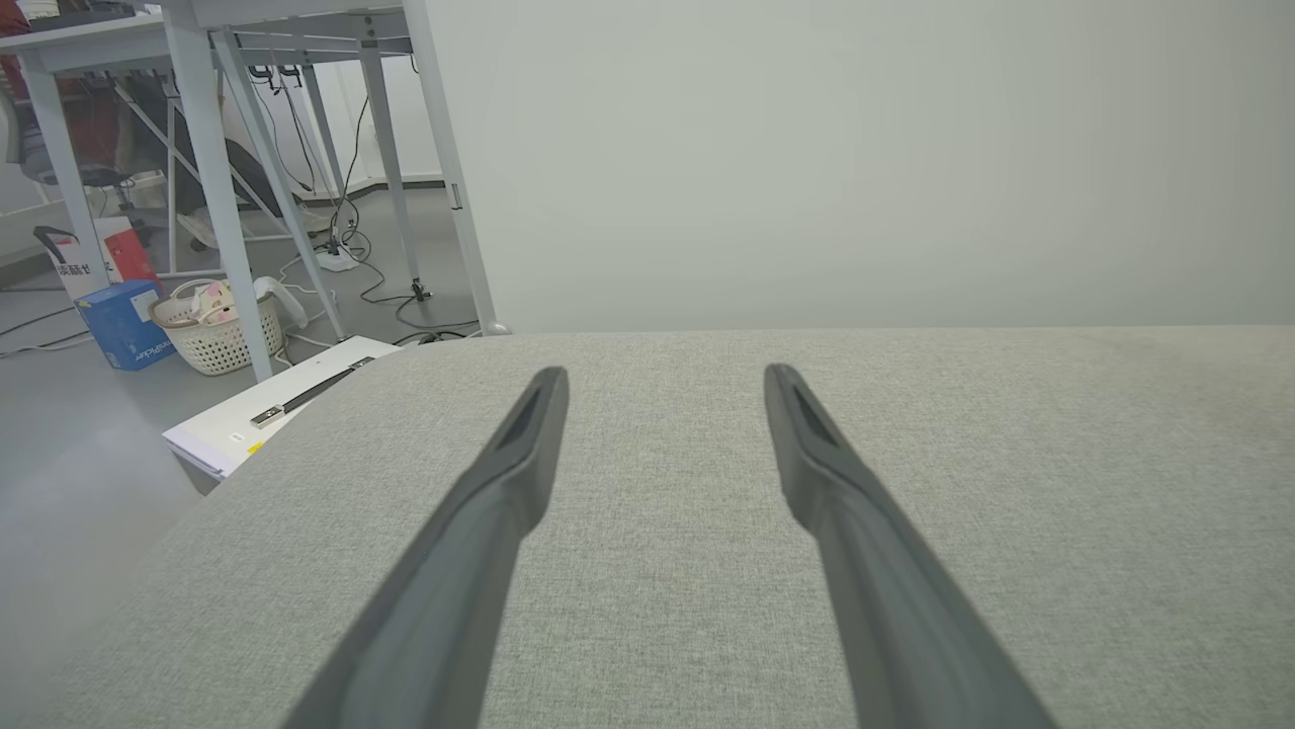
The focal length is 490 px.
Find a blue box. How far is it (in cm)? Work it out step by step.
Pixel: (133, 340)
Edges: (113, 285), (144, 366)
Size in the image = sqrt((144 - 113)**2 + (366 - 285)**2) = 87 px
Actual size ~ 19.3 cm
Depth = focal length * actual size / size in the image = 490 * 19.3 / 87 = 108.7 cm
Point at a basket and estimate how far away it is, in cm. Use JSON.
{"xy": [208, 342], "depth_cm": 103.0}
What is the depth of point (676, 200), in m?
0.583
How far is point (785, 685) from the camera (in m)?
0.179
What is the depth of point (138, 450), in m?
0.866
